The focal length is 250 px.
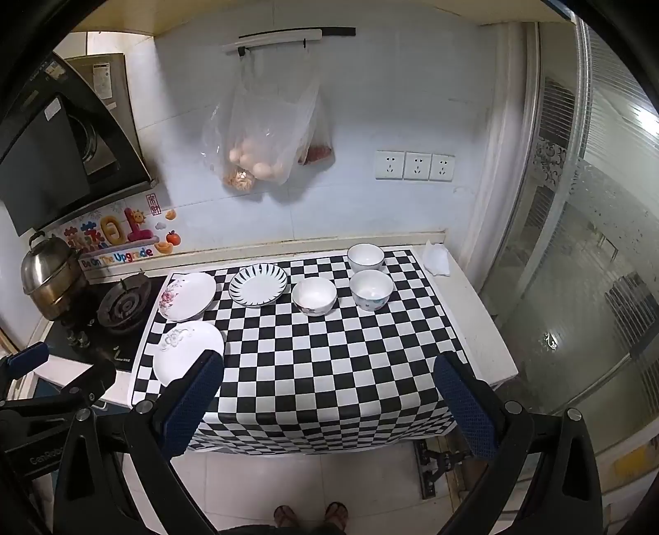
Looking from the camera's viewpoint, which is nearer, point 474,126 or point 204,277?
point 474,126

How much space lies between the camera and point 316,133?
579 millimetres

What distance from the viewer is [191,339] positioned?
0.598 m

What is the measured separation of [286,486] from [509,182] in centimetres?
145.4

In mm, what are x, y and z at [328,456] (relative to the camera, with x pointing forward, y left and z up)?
(971, -4, -822)

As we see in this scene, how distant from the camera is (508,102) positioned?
0.419m

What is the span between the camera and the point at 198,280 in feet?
2.521

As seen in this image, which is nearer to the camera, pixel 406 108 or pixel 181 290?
pixel 406 108

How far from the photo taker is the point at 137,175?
518 mm

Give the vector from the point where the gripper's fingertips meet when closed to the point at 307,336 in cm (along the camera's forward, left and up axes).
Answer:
(47.5, 4.9, -10.3)

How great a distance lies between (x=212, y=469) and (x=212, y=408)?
840 millimetres

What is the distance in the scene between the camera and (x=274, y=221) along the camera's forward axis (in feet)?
2.568

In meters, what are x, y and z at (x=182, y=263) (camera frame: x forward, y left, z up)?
(0.833, 0.537, 0.059)

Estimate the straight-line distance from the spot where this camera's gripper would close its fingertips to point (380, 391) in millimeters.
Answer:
427

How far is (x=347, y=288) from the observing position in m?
0.724

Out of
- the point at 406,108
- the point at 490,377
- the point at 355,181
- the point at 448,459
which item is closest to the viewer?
the point at 490,377

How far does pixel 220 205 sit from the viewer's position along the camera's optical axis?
2.360 feet

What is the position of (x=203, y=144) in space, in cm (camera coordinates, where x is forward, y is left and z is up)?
(48.9, 29.5, 32.0)

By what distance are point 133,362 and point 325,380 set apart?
53.2 cm

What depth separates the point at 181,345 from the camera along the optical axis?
584 mm

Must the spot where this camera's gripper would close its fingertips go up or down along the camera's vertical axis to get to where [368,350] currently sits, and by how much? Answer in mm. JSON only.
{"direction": "down", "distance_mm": 129}

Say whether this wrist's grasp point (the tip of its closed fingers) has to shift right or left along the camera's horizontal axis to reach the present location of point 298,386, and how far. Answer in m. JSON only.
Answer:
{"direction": "left", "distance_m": 0.064}

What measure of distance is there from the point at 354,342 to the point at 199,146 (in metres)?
0.671

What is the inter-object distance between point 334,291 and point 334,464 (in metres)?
0.864

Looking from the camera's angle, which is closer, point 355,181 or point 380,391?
point 380,391

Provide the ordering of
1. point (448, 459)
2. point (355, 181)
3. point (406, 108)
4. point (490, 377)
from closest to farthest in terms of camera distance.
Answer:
point (490, 377) < point (406, 108) < point (355, 181) < point (448, 459)

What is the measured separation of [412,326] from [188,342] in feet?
1.922
